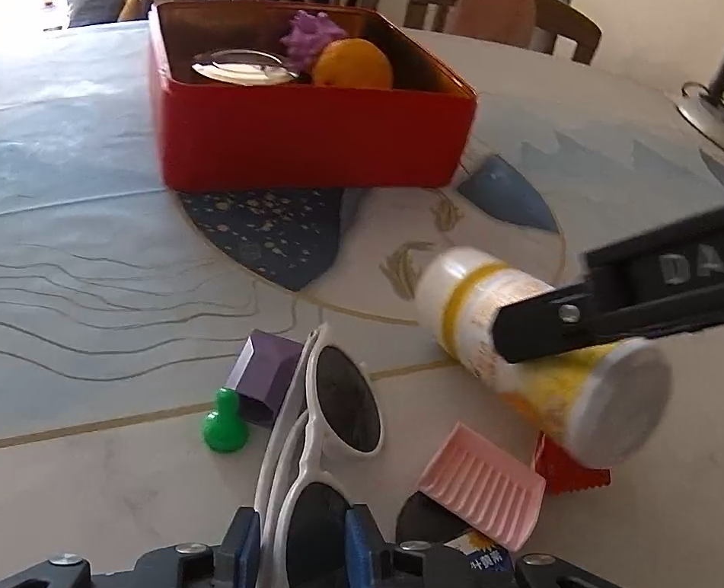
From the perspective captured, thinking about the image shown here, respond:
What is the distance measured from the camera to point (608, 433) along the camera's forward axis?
16.6cm

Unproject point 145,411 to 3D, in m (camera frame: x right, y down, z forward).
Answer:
(-0.079, 0.042, 0.196)

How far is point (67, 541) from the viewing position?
152 mm

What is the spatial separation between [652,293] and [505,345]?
0.069 m

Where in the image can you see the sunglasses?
(317, 456)

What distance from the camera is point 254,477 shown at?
18.7 centimetres

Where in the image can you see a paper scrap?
[491, 563]

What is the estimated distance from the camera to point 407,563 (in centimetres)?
9.9

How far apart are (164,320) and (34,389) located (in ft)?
0.206

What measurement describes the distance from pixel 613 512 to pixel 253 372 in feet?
0.519

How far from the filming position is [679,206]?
46.1cm

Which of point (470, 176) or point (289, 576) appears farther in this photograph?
point (470, 176)

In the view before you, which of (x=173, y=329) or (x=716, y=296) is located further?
(x=173, y=329)

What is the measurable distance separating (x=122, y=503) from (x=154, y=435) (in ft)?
0.096

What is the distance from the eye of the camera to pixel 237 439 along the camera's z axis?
192mm

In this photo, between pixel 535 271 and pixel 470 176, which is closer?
pixel 535 271

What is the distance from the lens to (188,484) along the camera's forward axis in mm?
179

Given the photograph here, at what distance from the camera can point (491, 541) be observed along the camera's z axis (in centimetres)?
16.7

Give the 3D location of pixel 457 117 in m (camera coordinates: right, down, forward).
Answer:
(0.057, -0.105, 0.324)
